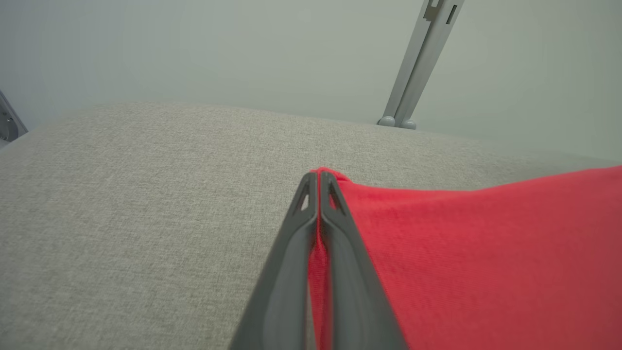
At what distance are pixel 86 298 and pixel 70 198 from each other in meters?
0.09

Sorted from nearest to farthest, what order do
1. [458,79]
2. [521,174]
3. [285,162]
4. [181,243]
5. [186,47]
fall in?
[181,243], [285,162], [521,174], [186,47], [458,79]

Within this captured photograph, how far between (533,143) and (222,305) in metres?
0.86

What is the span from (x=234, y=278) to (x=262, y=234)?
0.107 ft

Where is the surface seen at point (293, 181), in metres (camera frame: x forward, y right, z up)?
(0.203, -0.016, -0.013)

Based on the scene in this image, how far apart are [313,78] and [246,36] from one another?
0.537 ft

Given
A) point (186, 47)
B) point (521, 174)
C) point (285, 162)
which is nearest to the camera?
point (285, 162)

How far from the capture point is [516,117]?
1.971 ft

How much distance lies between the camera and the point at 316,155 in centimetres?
23.5

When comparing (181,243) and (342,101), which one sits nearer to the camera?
(181,243)

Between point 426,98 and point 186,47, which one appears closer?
point 186,47

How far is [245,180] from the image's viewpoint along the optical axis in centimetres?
19.7

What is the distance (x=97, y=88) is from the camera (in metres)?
0.54

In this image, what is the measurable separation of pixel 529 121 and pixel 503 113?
8.8 centimetres

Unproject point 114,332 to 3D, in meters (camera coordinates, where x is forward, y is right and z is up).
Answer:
(0.111, -0.098, -0.083)

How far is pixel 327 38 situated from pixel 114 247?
49.1 centimetres

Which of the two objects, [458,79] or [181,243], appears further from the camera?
[458,79]

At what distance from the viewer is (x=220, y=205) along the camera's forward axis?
6.91 inches

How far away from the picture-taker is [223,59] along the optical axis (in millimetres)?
504

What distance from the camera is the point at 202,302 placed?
0.414 ft

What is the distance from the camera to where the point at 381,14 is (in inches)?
18.08

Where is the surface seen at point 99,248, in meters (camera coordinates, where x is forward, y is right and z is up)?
(0.141, -0.132, -0.051)

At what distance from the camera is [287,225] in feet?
0.25
